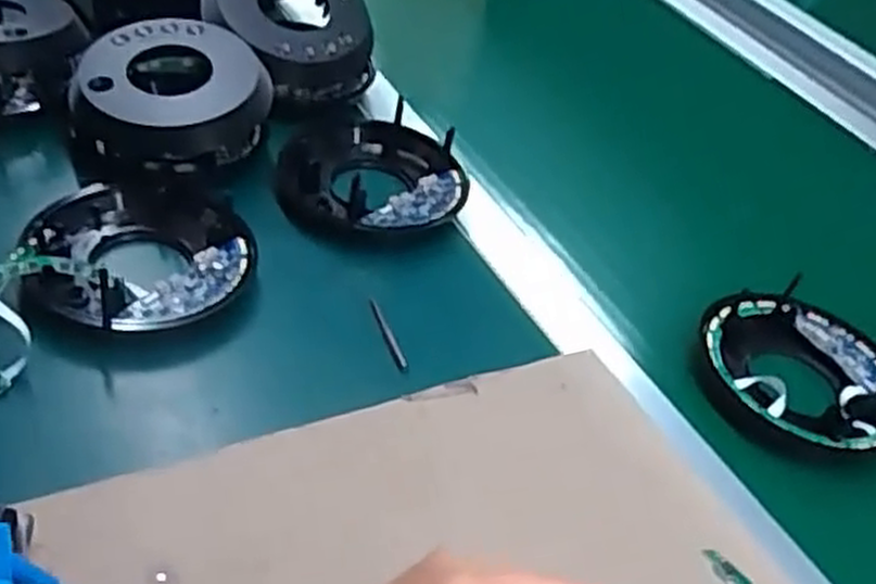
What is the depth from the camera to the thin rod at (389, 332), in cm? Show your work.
Opposite edges: (369, 298), (407, 373)
Real size parallel to the image plane ~ 4.9 cm
Size in pixels = sqrt((407 - 369)**2 + (373 - 298)**2) = 84 px
Focal length ~ 870 px
Distance from the camera = focal length * real size / size in pixels = 870 * 4.9 / 84 = 50.8 cm
